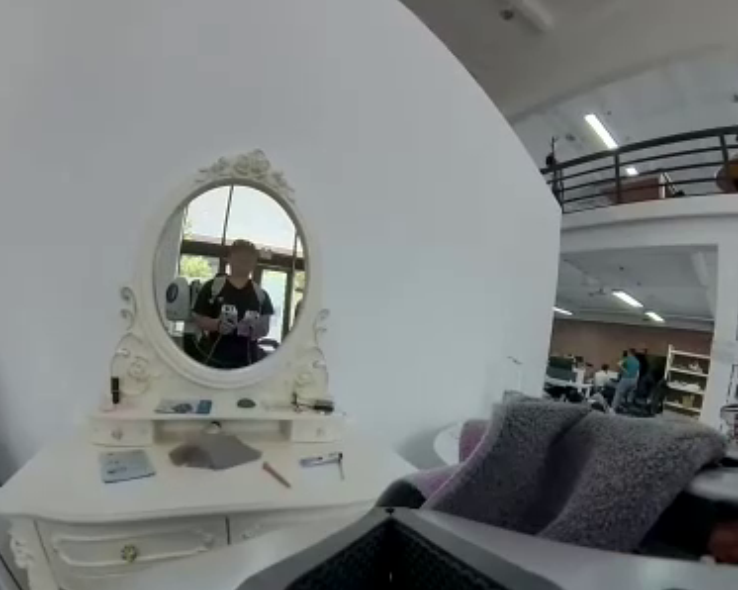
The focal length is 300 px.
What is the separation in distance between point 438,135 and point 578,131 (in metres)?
4.425

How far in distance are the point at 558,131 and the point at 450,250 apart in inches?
180.73

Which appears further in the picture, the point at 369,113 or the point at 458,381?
the point at 458,381

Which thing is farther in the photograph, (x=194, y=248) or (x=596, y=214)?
(x=596, y=214)

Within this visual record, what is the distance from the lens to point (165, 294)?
0.792 metres

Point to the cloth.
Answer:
(584,470)

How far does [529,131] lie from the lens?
4.343m

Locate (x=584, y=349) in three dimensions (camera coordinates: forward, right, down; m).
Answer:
(5.424, 4.600, 0.966)

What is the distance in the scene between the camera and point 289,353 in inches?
35.90

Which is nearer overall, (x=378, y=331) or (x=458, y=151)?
(x=378, y=331)

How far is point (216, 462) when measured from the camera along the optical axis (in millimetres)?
582

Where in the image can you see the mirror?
[238, 268]

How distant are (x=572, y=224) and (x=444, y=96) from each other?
342.7 centimetres

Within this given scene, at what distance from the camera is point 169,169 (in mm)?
776

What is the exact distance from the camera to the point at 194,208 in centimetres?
83.8

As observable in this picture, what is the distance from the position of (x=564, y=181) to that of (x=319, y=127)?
14.079 ft

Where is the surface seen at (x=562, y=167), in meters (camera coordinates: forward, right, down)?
(3.704, 2.613, -1.896)

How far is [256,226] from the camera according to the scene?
3.031ft

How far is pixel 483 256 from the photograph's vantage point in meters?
1.340
